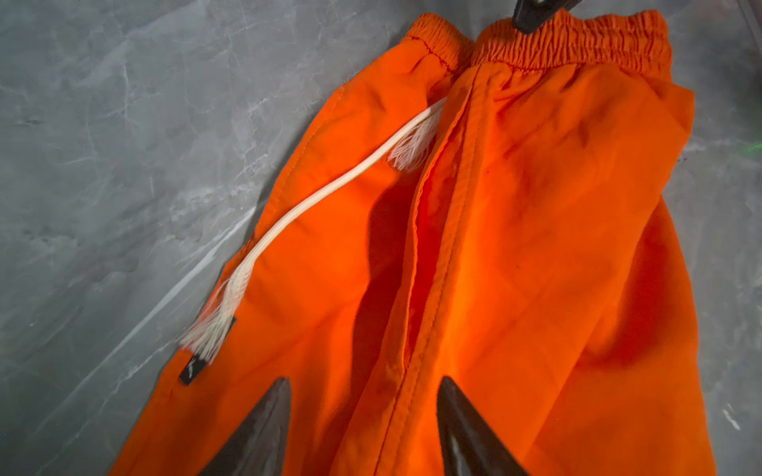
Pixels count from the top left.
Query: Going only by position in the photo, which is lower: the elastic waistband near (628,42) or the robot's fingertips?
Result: the robot's fingertips
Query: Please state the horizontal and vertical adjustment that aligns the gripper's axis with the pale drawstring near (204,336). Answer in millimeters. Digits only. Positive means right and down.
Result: [-90, 25]
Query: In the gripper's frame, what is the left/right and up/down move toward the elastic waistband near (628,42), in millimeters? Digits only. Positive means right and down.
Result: [175, -118]
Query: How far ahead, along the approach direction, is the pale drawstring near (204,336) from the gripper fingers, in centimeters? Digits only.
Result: 5.2
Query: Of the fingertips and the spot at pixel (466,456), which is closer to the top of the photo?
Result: the fingertips
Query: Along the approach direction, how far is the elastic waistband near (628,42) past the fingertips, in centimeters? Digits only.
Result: 14.7
